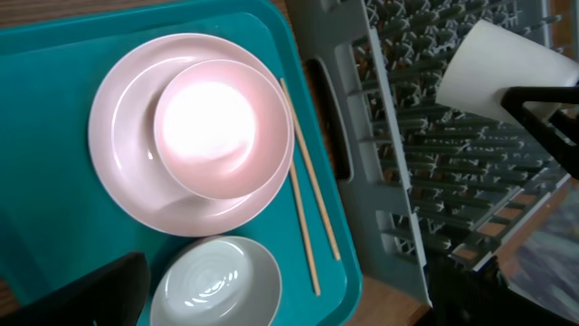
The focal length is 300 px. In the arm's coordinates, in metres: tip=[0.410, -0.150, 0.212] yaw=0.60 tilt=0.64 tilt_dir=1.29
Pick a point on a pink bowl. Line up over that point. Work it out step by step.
Pink bowl: at (222, 127)
Spot straight below the gripper: (178, 187)
Offset right in the image ~ 0.042 m
Offset up in the image ~ 0.057 m
Image right, in the arm's axes = (cos(yaw), sin(yaw)) = (cos(0.60), sin(0.60)) = (0.825, 0.565)
Image up, in the arm's axes = (-sin(yaw), cos(yaw)) = (-0.565, 0.825)
Move = offset right * image right + offset up * image up = 0.042 * (0.825, 0.565) + 0.057 * (-0.565, 0.825) = (0.002, 0.071) m
New position = tip + move = (0.410, -0.150) + (0.002, 0.071) = (0.412, -0.079) m
Distance to move = sqrt(0.002**2 + 0.071**2) = 0.071 m
Lined up before moving (within 0.02 m)? 0.071 >= 0.02, so no
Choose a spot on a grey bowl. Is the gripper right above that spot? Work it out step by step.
Grey bowl: at (217, 281)
Spot straight below the gripper: (178, 187)
Offset right in the image ~ 0.038 m
Offset up in the image ~ -0.101 m
Image right, in the arm's axes = (cos(yaw), sin(yaw)) = (cos(0.60), sin(0.60)) = (0.825, 0.565)
Image up, in the arm's axes = (-sin(yaw), cos(yaw)) = (-0.565, 0.825)
Move = offset right * image right + offset up * image up = 0.038 * (0.825, 0.565) + (-0.101) * (-0.565, 0.825) = (0.088, -0.062) m
New position = tip + move = (0.410, -0.150) + (0.088, -0.062) = (0.498, -0.212) m
Distance to move = sqrt(0.088**2 + (-0.062)**2) = 0.108 m
Lined up (within 0.02 m)? 0.108 >= 0.02, so no
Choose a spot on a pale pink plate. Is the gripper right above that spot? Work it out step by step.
Pale pink plate: at (127, 181)
Spot straight below the gripper: (178, 187)
Offset right in the image ~ -0.042 m
Offset up in the image ~ 0.008 m
Image right, in the arm's axes = (cos(yaw), sin(yaw)) = (cos(0.60), sin(0.60)) = (0.825, 0.565)
Image up, in the arm's axes = (-sin(yaw), cos(yaw)) = (-0.565, 0.825)
Move = offset right * image right + offset up * image up = -0.042 * (0.825, 0.565) + 0.008 * (-0.565, 0.825) = (-0.039, -0.017) m
New position = tip + move = (0.410, -0.150) + (-0.039, -0.017) = (0.371, -0.167) m
Distance to move = sqrt((-0.039)**2 + (-0.017)**2) = 0.043 m
Lined up (within 0.02 m)? 0.043 >= 0.02, so no
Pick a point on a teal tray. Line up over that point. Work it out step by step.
Teal tray: at (54, 54)
Spot straight below the gripper: (178, 187)
Offset right in the image ~ -0.090 m
Offset up in the image ~ 0.110 m
Image right, in the arm's axes = (cos(yaw), sin(yaw)) = (cos(0.60), sin(0.60)) = (0.825, 0.565)
Image up, in the arm's axes = (-sin(yaw), cos(yaw)) = (-0.565, 0.825)
Move = offset right * image right + offset up * image up = -0.090 * (0.825, 0.565) + 0.110 * (-0.565, 0.825) = (-0.136, 0.040) m
New position = tip + move = (0.410, -0.150) + (-0.136, 0.040) = (0.274, -0.110) m
Distance to move = sqrt((-0.136)**2 + 0.040**2) = 0.142 m
Lined up before moving (within 0.02 m)? 0.142 >= 0.02, so no
